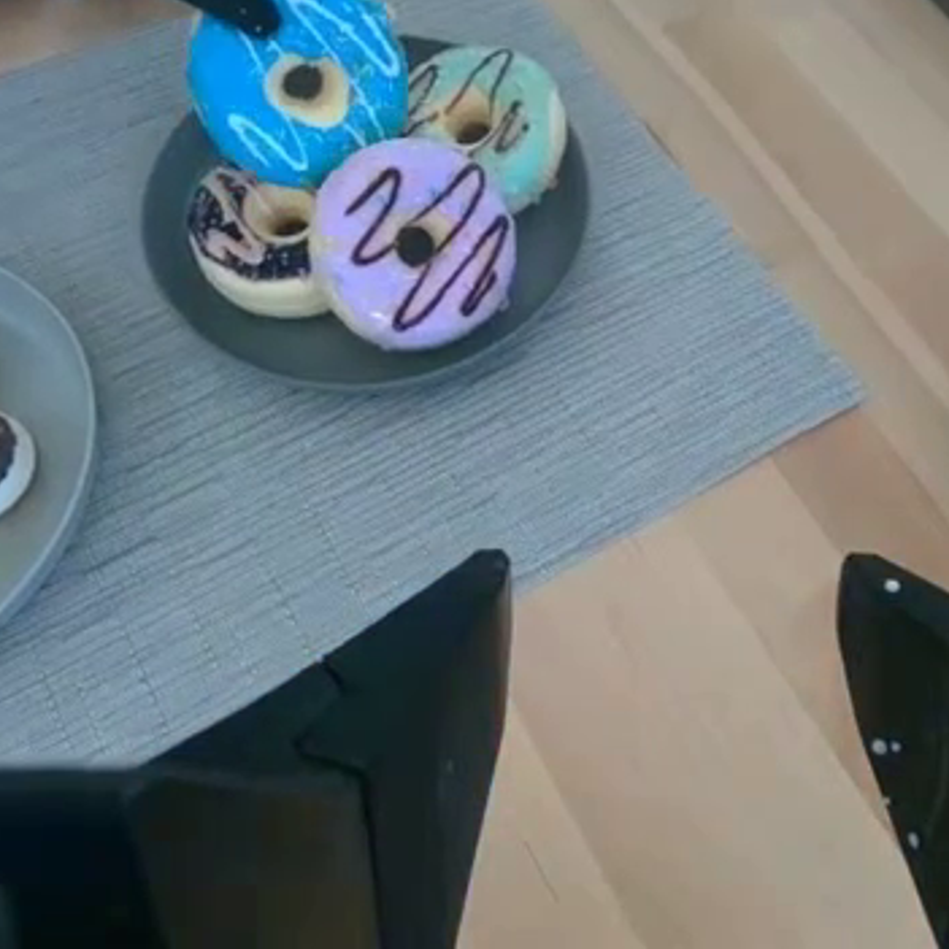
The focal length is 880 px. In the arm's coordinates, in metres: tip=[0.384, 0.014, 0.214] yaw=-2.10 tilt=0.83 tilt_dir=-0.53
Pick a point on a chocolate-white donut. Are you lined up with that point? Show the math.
Chocolate-white donut: pixel (244, 236)
Where the gripper would land if lowered vertically: (630, 793)
Error right in the image ~ -0.159 m
Error up in the image ~ 0.210 m
Image right, in the arm's axes = (cos(yaw), sin(yaw)) = (cos(-2.10), sin(-2.10)) = (-0.505, -0.863)
Image up, in the arm's axes = (-sin(yaw), cos(yaw)) = (0.863, -0.505)
Move = error right * image right + error up * image up = -0.159 * (-0.505, -0.863) + 0.210 * (0.863, -0.505) = (0.262, 0.031) m
Target = tip + move = (0.384, 0.014) + (0.262, 0.031) = (0.646, 0.045) m
Distance to move = sqrt(0.262**2 + 0.031**2) = 0.264 m
Lined up (within 0.02 m)? 0.264 >= 0.02, so no
